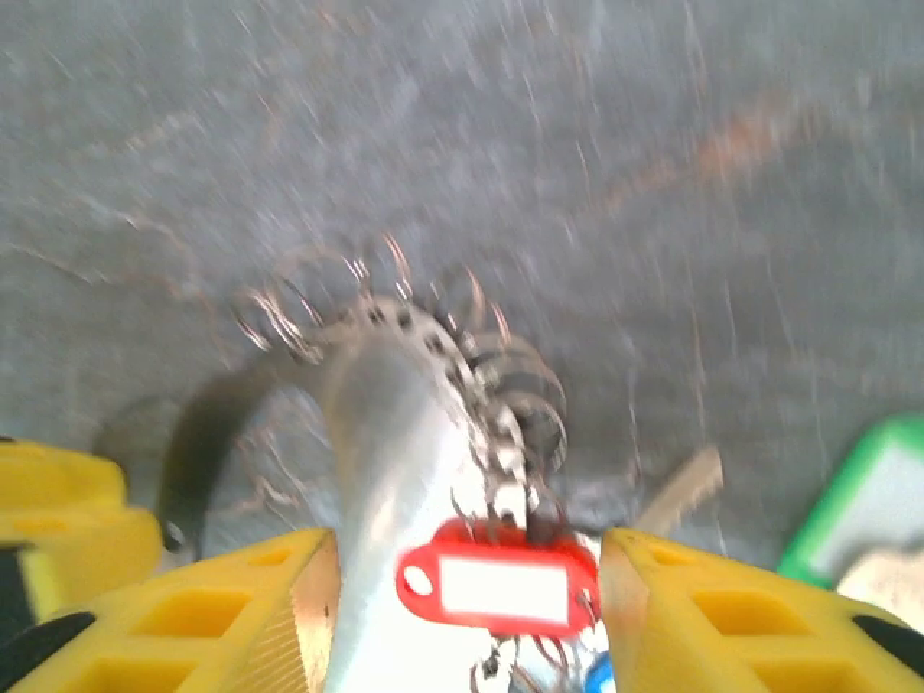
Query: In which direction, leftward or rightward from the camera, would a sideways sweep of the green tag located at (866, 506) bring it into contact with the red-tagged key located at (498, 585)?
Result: leftward
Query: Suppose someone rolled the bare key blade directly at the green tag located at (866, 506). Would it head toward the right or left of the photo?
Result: right
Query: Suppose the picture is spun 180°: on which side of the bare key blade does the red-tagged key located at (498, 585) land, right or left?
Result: right
